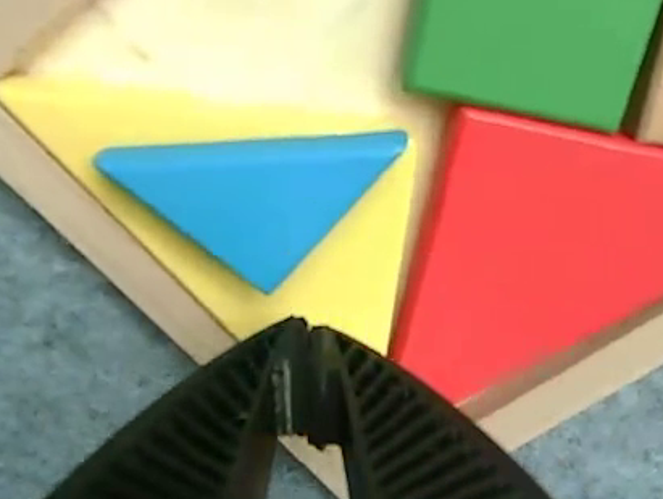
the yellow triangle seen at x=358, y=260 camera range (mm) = 124
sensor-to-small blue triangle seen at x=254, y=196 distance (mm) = 114
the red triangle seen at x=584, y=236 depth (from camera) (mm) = 120
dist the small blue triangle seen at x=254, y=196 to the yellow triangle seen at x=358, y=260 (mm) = 22
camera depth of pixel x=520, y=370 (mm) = 133
